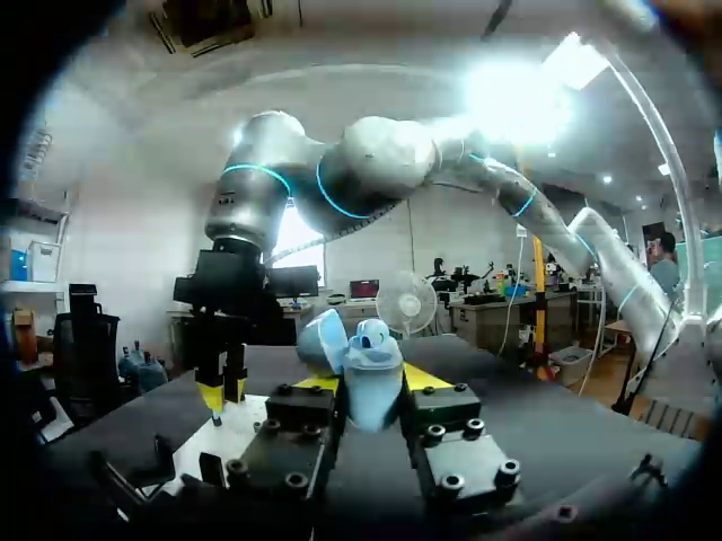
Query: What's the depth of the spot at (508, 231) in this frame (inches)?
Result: Estimated at 107.5 in.
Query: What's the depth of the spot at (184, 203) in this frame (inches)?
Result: Estimated at 89.8 in.
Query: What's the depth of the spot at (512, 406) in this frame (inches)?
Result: Estimated at 9.3 in.
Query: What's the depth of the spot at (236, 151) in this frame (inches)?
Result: Estimated at 9.1 in.
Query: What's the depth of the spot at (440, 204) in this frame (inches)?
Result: Estimated at 108.3 in.
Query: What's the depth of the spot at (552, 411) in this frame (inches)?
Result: Estimated at 7.5 in.
